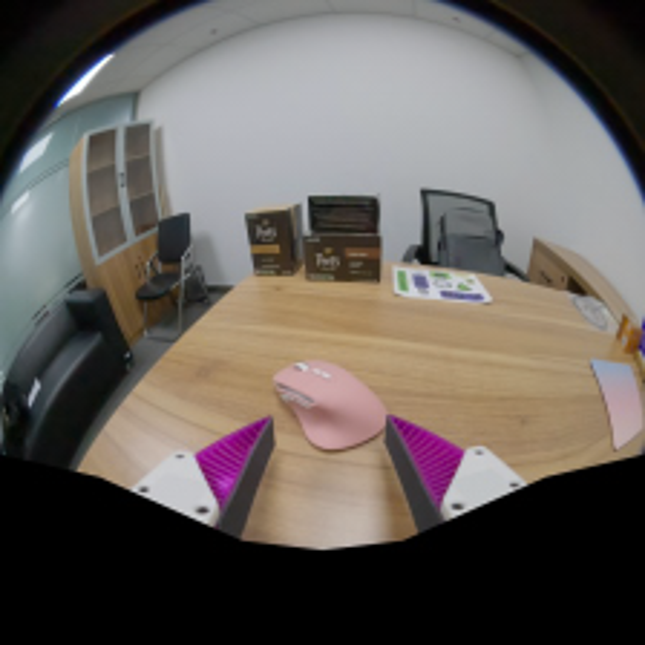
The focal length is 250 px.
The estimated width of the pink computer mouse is 2.6 in.
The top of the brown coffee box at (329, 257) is 3.4 in above the tabletop.
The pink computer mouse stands 1.7 in high.
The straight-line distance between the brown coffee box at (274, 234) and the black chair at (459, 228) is 34.8 in.
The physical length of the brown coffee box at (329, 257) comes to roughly 5.7 in.
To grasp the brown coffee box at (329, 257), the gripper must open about 3.6 in.
